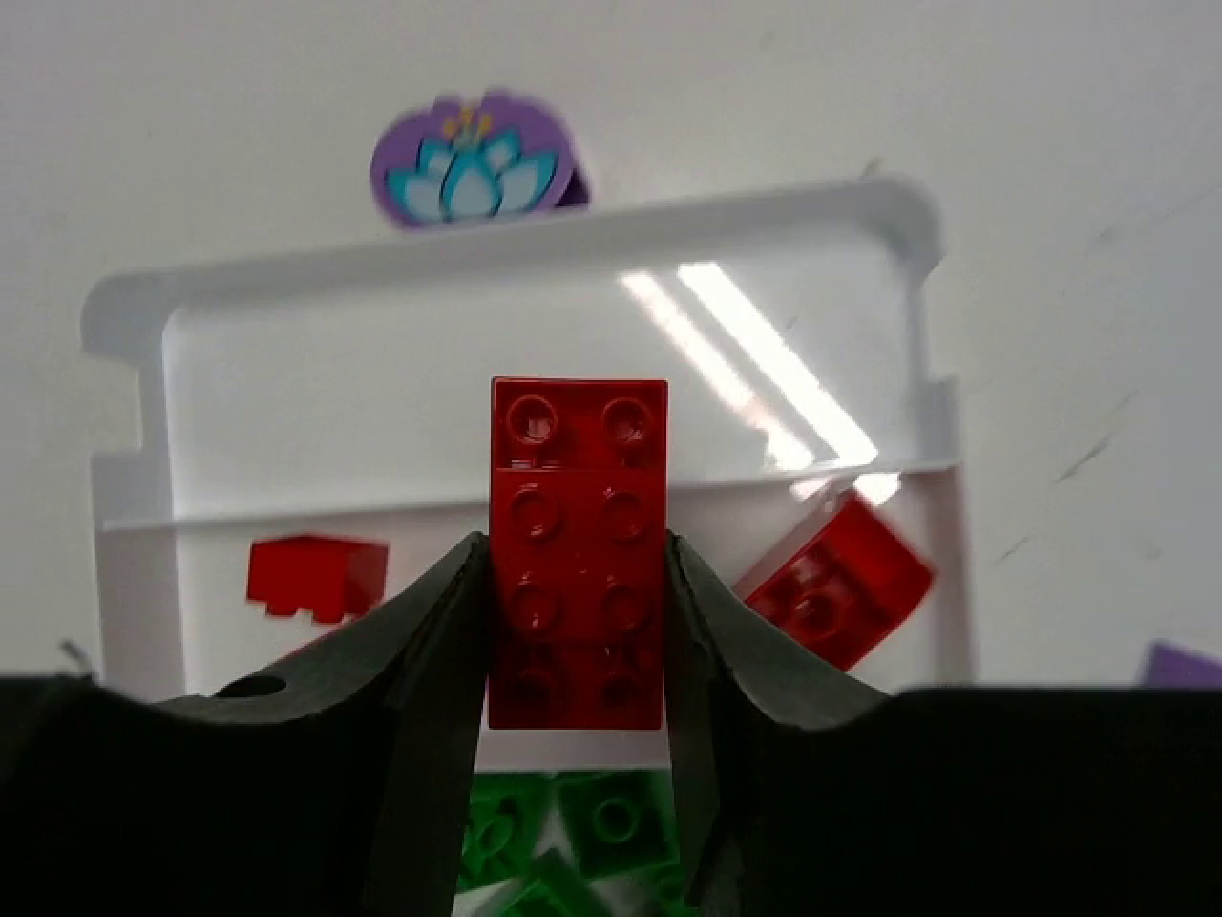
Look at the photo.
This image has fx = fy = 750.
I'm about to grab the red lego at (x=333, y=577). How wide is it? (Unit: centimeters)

around 2.5 centimeters

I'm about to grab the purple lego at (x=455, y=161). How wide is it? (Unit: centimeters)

around 3.6 centimeters

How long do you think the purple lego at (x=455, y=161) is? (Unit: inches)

around 2.4 inches

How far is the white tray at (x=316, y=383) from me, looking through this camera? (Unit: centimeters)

around 26.1 centimeters

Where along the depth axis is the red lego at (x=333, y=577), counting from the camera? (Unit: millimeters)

around 227 millimeters

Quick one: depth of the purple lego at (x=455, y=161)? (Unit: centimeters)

around 22.4 centimeters

